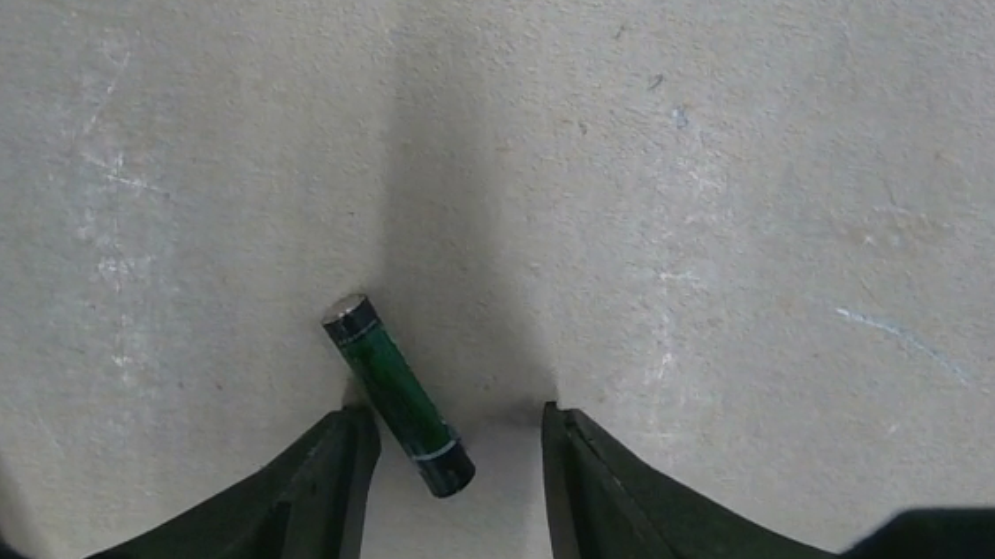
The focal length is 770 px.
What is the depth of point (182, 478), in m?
0.155
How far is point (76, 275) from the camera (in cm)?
14.2
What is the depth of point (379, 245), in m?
0.144
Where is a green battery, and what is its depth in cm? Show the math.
Location: (428, 439)
Opposite edges: (337, 302), (460, 488)
Apparent span = √((460 − 337)² + (488 − 302)²) = 223 px
True span ≈ 4.4 cm
Distance from the camera = focal length × true span / apparent span = 770 × 4.4 / 223 = 15.2 cm
